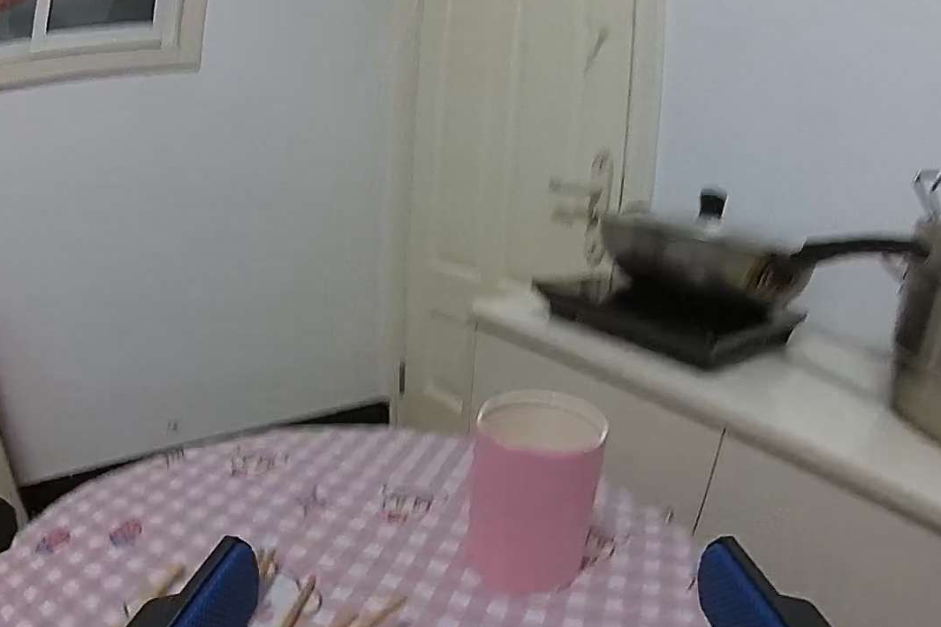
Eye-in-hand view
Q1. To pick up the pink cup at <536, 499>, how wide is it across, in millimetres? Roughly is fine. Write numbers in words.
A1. seventy-six millimetres

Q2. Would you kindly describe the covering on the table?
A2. The table is covered with a pink and white checked cloth with small printed designs.

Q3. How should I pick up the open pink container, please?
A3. Grip it gently around its sides and keep it upright.

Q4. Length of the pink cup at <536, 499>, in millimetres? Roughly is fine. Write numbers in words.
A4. one hundred thirty-two millimetres

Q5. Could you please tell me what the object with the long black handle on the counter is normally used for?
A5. Cooking or frying food

